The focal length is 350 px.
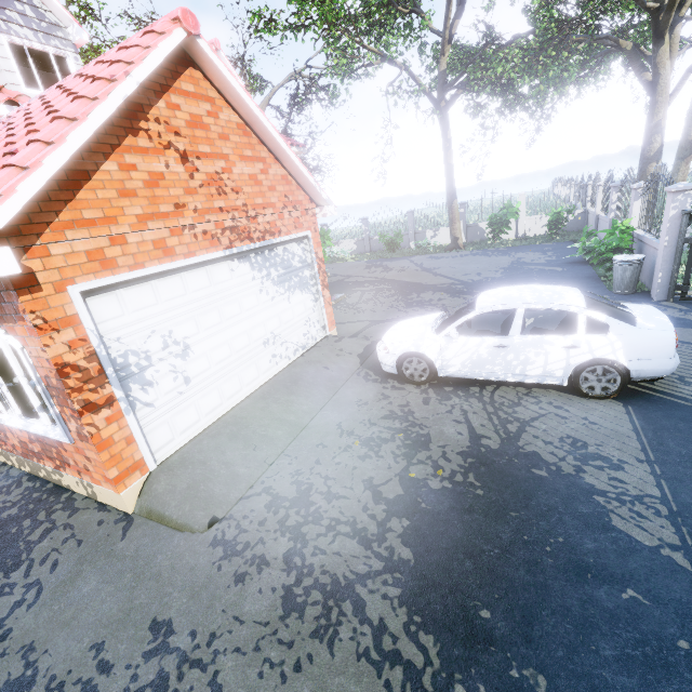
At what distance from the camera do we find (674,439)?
4.21 m

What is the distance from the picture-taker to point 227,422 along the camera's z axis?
5652 mm

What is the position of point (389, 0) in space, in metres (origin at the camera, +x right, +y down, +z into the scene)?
(2.04, -16.08, 16.11)

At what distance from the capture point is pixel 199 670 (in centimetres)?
275

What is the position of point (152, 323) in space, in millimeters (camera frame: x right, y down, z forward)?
(-2676, -307, 4797)

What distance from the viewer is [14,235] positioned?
339 cm

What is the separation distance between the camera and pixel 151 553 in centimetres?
388

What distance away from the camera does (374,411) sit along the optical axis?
5832 mm

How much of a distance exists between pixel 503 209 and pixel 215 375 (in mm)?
17746

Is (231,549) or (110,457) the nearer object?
(231,549)

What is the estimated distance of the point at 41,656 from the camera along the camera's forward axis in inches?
120

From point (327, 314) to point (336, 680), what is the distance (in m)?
7.07

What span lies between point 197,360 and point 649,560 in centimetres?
578

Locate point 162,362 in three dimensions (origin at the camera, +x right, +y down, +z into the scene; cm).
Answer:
(-262, 24, 494)

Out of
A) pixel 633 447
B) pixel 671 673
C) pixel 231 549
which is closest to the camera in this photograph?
pixel 671 673

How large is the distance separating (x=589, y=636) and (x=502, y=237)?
21.9m

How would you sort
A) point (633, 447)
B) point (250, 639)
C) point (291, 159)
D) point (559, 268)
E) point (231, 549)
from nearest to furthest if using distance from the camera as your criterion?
point (250, 639), point (231, 549), point (633, 447), point (291, 159), point (559, 268)

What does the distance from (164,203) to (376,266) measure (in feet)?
51.4

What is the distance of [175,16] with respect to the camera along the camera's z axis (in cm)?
453

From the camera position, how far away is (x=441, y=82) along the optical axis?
17.4 m

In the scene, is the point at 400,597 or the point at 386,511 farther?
the point at 386,511

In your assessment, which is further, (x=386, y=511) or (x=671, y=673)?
(x=386, y=511)

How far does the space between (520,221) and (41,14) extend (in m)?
21.2
